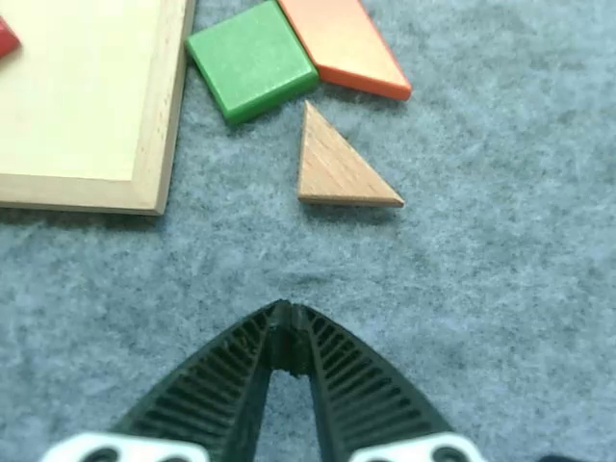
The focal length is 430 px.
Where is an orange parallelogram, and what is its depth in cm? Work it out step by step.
Position in the image: (343, 42)
Edges: (315, 66), (376, 29)
Apparent size = √((376 - 315)² + (66 - 29)²) = 71 px
Physical size ≈ 2.6 cm
Depth = focal length · physical size / apparent size = 430 · 2.6 / 71 = 15.7 cm
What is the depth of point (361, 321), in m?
0.143
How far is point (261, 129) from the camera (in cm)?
15.7
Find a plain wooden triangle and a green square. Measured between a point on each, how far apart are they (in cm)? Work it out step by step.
Plain wooden triangle: pixel (337, 177), depth ≈ 14.3 cm
Green square: pixel (251, 58), depth ≈ 15.3 cm
Offset across the image ≈ 5.2 cm
Depth offset = 15.3 - 14.3 = 1.0 cm
Straight-line distance = √(offset across the image² + depth offset²) = √(5.2² + 1.0²) = 5.3 cm
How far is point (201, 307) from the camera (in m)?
0.145
